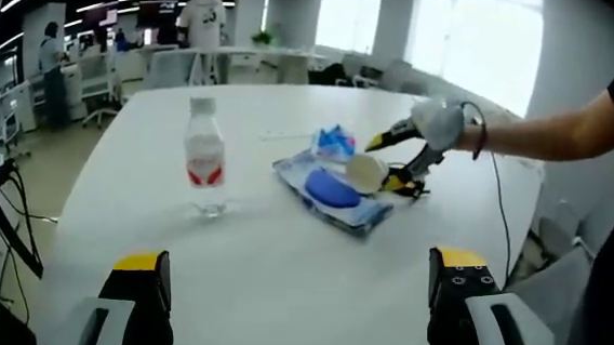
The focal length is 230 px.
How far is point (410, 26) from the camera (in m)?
2.270
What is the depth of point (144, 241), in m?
0.255
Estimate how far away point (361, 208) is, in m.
0.367
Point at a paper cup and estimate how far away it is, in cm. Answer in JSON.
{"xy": [366, 172], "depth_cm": 39.9}
